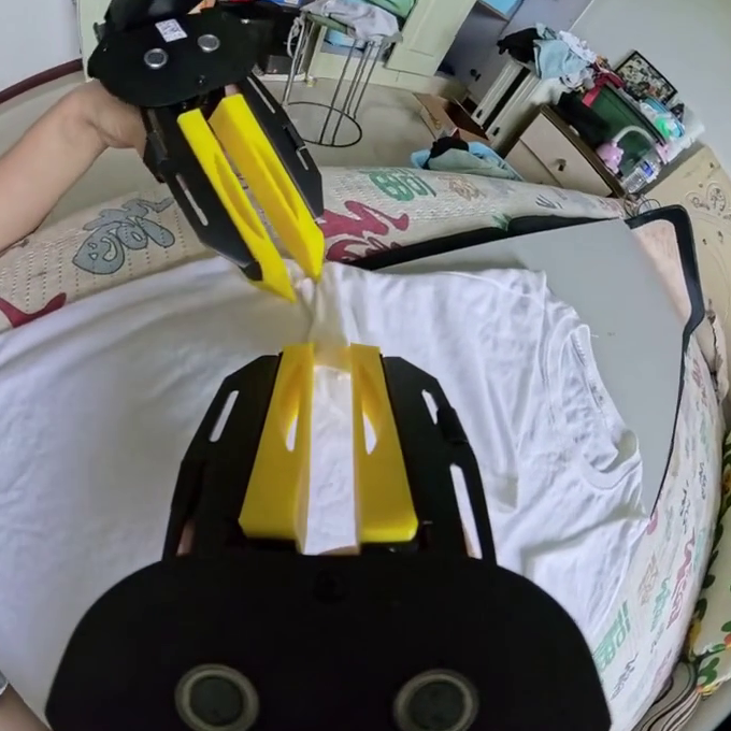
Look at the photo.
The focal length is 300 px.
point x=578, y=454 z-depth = 29 cm
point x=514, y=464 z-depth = 24 cm
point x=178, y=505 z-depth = 6 cm
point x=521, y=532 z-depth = 23 cm
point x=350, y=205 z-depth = 30 cm
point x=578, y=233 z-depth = 53 cm
